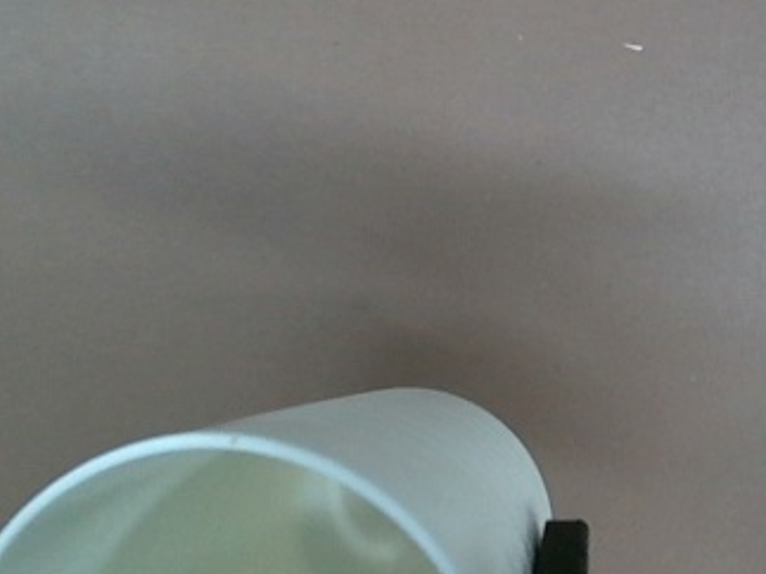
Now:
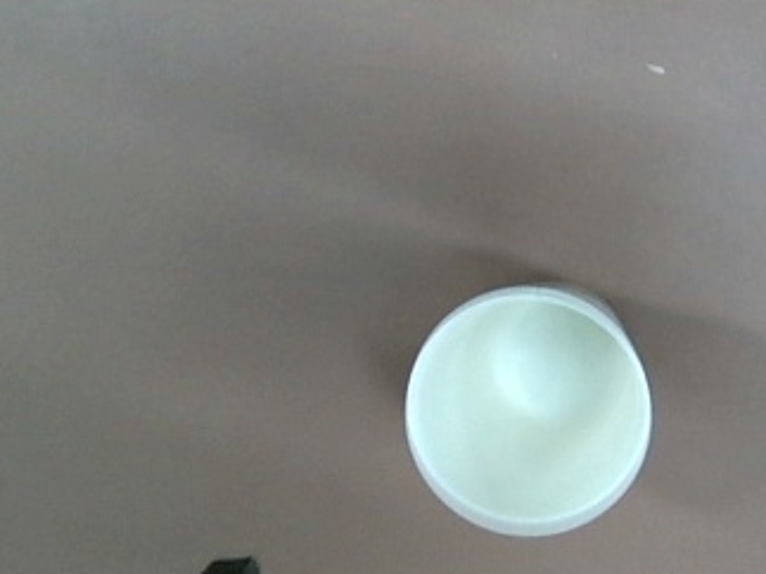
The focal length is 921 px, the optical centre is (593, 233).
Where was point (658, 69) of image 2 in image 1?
[636, 49]
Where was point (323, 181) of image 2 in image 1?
[269, 197]
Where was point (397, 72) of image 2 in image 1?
[345, 70]
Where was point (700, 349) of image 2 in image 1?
[704, 360]
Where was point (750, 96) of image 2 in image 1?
[740, 72]
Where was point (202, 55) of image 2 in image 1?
[126, 65]
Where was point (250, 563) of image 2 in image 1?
on the gripper
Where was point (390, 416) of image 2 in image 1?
hidden
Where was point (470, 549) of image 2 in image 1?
out of view
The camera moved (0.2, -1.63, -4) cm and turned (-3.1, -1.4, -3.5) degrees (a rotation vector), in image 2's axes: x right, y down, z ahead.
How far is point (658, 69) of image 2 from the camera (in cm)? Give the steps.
Match in image 1: (636, 49)
Lens distortion: small
Without the rotation = (636, 49) rotated by (3.1, 1.4, 3.5) degrees = (672, 0)
Parallax in y = 0 - 69 = -69 px
Pixels from centre = 0 - 233 = -233 px
Depth = (focal length * move down - pixels from centre * move ahead) / parallax = (921 * (-1.63) - (-233) * (-4)) / (-69) = (-1501.23 - 932) / (-69) = -2433.23 / (-69) = 35.3 cm
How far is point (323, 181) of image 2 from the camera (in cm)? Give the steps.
Match in image 1: (269, 197)
Lens distortion: small
Without the rotation = (269, 197) rotated by (3.1, 1.4, 3.5) degrees = (297, 128)
Parallax in y = 128 - 181 = -53 px
Pixels from centre = 128 - 233 = -105 px
Depth = (focal length * move down - pixels from centre * move ahead) / parallax = (921 * (-1.63) - (-105) * (-4)) / (-53) = (-1501.23 - 420) / (-53) = -1921.23 / (-53) = 36.2 cm
